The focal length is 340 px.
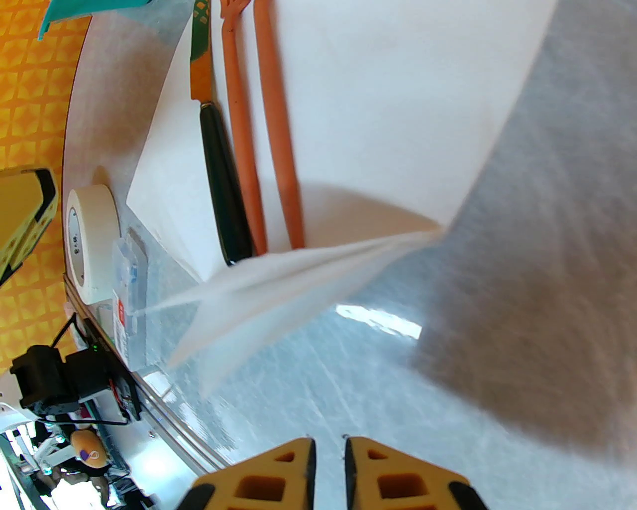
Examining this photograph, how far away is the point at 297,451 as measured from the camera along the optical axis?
0.252ft

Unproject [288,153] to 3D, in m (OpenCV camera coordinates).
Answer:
(-0.013, -0.046, 0.122)

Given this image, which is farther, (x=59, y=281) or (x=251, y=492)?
(x=59, y=281)

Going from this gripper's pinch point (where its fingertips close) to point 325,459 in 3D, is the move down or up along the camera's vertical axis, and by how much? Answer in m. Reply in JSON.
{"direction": "down", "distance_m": 0.044}

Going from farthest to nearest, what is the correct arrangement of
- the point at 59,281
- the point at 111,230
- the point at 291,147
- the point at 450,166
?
1. the point at 59,281
2. the point at 111,230
3. the point at 291,147
4. the point at 450,166

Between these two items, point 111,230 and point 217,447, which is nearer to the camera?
point 217,447

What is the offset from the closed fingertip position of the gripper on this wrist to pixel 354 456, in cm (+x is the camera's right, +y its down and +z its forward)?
(0.6, -0.3, -1.5)

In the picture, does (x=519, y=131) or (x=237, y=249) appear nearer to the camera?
(x=519, y=131)

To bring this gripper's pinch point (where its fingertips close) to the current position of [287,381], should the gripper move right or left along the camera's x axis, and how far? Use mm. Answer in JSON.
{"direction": "left", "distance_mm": 19}

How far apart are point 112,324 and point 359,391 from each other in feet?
1.05

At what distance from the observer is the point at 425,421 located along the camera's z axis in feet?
0.36

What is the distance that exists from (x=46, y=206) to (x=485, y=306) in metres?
0.19

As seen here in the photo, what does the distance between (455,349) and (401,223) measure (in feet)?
0.14

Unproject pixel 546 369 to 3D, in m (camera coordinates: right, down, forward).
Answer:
(0.069, 0.029, 0.082)

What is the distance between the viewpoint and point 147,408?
0.32m

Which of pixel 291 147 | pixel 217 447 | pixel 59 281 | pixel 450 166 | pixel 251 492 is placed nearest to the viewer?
pixel 251 492

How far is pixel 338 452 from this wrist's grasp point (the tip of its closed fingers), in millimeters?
63

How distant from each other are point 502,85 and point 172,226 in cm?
18.6

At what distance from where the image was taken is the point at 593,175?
0.06 metres

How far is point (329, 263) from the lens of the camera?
116mm

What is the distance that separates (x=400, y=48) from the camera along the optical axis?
88 mm

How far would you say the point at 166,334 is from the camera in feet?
0.74

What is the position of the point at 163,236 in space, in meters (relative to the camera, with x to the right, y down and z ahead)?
(-0.103, -0.024, 0.197)

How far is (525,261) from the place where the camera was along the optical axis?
8.2 cm

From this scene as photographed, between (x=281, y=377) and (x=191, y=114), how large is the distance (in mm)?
147

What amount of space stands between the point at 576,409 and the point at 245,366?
6.09 inches

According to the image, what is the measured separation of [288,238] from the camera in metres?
0.13
